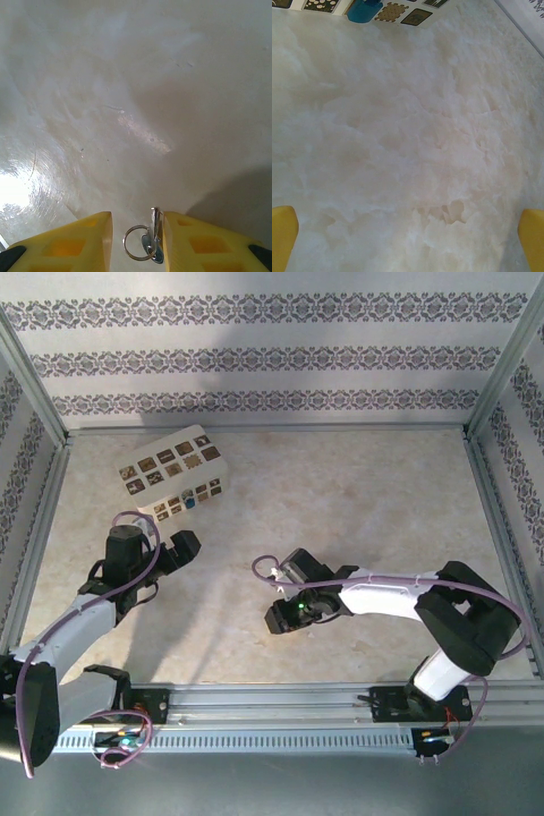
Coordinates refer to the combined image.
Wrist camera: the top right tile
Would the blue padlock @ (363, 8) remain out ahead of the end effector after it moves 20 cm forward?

No

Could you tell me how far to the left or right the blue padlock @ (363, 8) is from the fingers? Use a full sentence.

Lining my fingers up with the blue padlock @ (363, 8) takes a sideways move of 3.9 cm to the left.

